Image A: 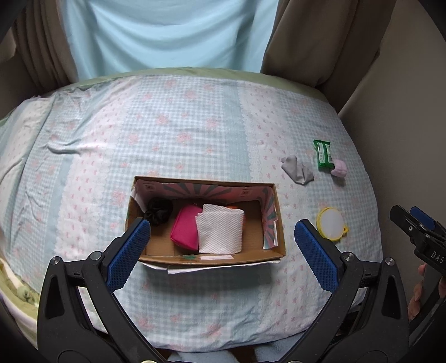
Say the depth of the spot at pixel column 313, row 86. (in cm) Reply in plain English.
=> Looks like 78.0 centimetres.
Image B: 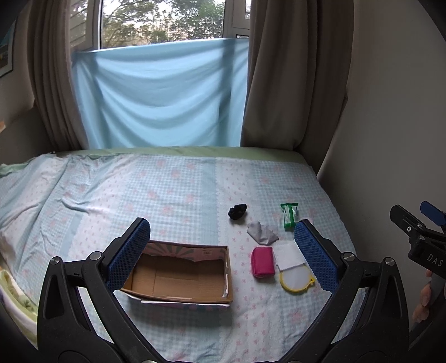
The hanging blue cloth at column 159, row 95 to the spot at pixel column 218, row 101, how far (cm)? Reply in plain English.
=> roughly 35.2 centimetres
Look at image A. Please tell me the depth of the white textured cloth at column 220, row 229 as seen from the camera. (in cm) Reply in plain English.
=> 35.0 centimetres or so.
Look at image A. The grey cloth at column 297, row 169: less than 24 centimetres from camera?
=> no
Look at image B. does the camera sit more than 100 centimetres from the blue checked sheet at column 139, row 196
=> no
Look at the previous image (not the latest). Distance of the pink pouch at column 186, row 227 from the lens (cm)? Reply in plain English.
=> 35.2 centimetres from the camera.
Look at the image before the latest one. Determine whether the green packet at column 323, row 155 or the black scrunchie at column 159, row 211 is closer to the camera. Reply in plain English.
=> The black scrunchie.
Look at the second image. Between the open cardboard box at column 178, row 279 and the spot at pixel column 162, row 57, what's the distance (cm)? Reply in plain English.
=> That's roughly 105.3 centimetres.
